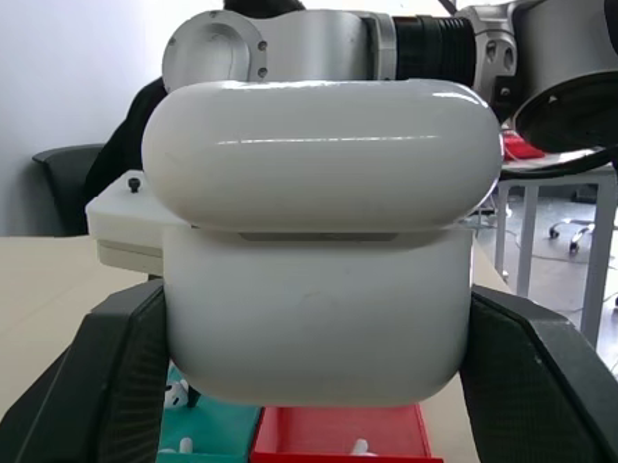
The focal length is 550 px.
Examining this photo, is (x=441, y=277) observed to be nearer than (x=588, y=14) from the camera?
Yes

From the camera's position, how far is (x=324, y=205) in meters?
0.08

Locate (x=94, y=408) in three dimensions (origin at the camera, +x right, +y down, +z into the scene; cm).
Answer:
(-2.5, 2.1, 6.1)

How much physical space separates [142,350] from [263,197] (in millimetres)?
28

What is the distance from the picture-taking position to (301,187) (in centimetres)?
7.9

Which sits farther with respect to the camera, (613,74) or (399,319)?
(613,74)

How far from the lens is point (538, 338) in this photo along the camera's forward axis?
0.07 metres

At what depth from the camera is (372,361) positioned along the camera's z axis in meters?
0.09

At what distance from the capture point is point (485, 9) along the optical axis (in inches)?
11.57

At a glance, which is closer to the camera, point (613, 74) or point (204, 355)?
point (204, 355)

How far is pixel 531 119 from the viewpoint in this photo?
30.5 centimetres

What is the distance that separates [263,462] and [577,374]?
168 mm

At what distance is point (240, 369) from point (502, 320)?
0.134 feet

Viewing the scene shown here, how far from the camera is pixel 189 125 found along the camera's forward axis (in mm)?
79

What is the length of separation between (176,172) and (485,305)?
5.4cm

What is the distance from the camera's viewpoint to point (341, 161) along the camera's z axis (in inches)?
3.06

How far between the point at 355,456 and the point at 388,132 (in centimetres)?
16.0

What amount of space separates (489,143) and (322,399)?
0.154ft

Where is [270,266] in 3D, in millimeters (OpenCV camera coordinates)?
(-6, 6, 85)

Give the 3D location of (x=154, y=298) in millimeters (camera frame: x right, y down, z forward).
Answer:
(-26, 11, 89)

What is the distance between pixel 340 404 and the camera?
0.09 m
